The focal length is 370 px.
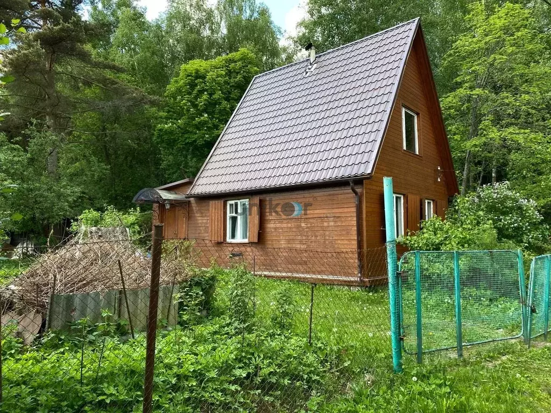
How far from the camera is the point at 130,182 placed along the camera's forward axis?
26.6 m

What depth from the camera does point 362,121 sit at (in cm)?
1009

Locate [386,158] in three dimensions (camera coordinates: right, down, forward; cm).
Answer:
(308, -133, 1030)

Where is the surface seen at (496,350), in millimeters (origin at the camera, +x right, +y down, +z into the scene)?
(2885, 1880, 4824)

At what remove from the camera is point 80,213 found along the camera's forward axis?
20250 millimetres

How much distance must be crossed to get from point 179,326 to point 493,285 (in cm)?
440

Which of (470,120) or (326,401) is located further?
(470,120)

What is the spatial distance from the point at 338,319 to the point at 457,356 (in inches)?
78.8

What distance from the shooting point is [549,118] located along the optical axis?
51.3 feet

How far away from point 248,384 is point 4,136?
17.2m

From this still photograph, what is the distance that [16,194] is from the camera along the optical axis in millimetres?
14906

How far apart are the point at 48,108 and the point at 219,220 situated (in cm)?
1195

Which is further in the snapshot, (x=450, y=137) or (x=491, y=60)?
(x=450, y=137)

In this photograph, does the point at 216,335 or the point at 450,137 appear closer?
the point at 216,335

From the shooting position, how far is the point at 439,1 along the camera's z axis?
25.9 metres

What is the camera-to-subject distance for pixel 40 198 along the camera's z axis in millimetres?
15234

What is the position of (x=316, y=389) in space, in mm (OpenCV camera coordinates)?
(410, 1820, 3680)

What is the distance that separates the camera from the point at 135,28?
3031 centimetres

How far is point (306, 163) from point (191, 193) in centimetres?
466

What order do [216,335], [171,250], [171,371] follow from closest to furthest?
[171,371]
[216,335]
[171,250]

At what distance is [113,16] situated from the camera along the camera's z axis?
32625 millimetres

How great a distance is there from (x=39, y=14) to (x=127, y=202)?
1232 cm

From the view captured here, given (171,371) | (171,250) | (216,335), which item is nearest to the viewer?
(171,371)
